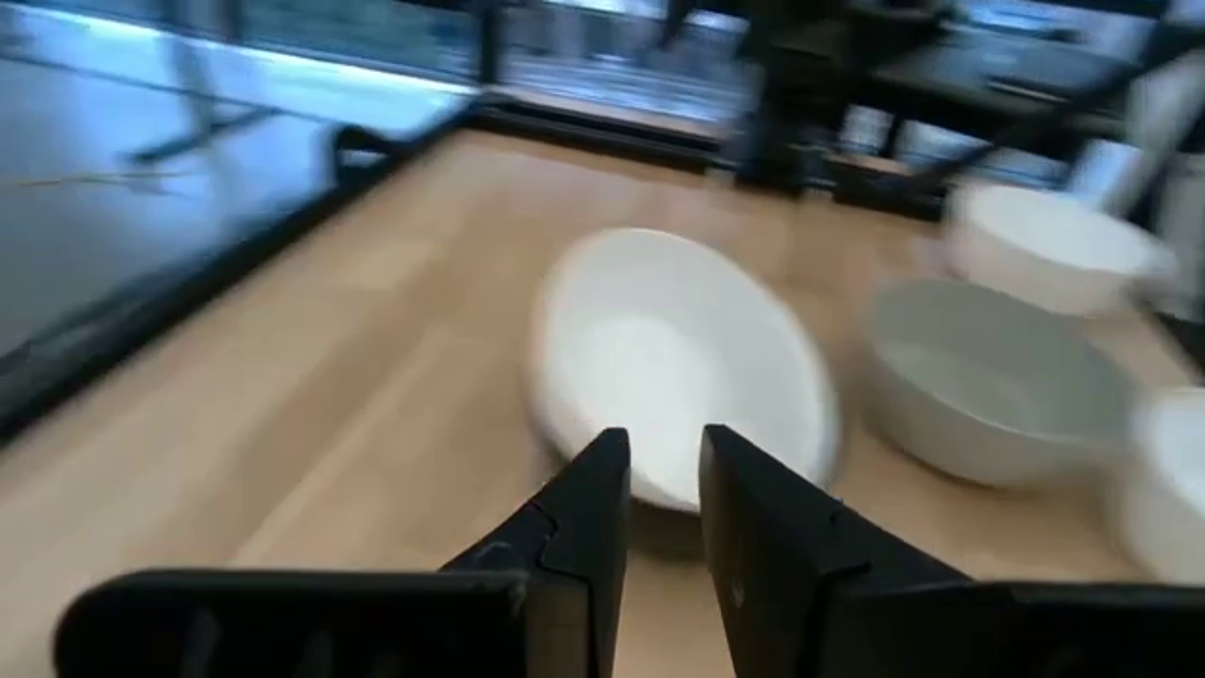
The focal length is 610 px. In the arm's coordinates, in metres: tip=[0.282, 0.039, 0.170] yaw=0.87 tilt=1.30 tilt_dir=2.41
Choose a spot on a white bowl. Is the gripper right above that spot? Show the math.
White bowl: at (674, 351)
Going straight down, the gripper lands: below the picture
Offset right in the picture: about 0.039 m
Offset up in the picture: about 0.187 m
Picture right, in the arm's axes = (cos(yaw), sin(yaw)) = (cos(0.87), sin(0.87)) = (0.645, 0.764)
Picture up, in the arm's axes = (-sin(yaw), cos(yaw)) = (-0.764, 0.645)
Move = offset right * picture right + offset up * picture up = 0.039 * (0.645, 0.764) + 0.187 * (-0.764, 0.645) = (-0.118, 0.150) m
Target = tip + move = (0.282, 0.039) + (-0.118, 0.150) = (0.164, 0.189) m
Distance to move = sqrt((-0.118)^2 + 0.150^2) = 0.191 m
Lined up (within 0.02 m)? 0.191 >= 0.02, so no
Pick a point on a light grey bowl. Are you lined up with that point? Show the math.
Light grey bowl: at (1002, 398)
Going straight down, the gripper lands: below the picture
Offset right in the picture: about 0.284 m
Offset up in the picture: about 0.242 m
Picture right, in the arm's axes = (cos(yaw), sin(yaw)) = (cos(0.87), sin(0.87)) = (0.645, 0.764)
Picture up, in the arm's axes = (-sin(yaw), cos(yaw)) = (-0.764, 0.645)
Move = offset right * picture right + offset up * picture up = 0.284 * (0.645, 0.764) + 0.242 * (-0.764, 0.645) = (-0.002, 0.373) m
Target = tip + move = (0.282, 0.039) + (-0.002, 0.373) = (0.280, 0.412) m
Distance to move = sqrt((-0.002)^2 + 0.373^2) = 0.373 m
Lined up (within 0.02 m)? 0.373 >= 0.02, so no
